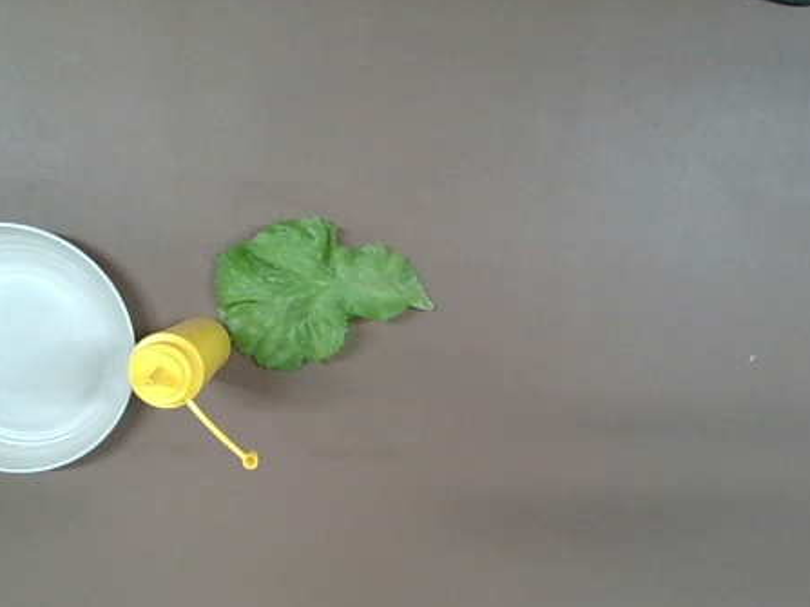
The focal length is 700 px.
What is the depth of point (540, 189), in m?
0.555
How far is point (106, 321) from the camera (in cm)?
56.0
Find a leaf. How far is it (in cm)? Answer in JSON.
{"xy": [290, 289], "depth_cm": 55.6}
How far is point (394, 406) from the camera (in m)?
0.588
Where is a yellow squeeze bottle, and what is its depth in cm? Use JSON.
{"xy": [176, 357], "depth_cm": 42.8}
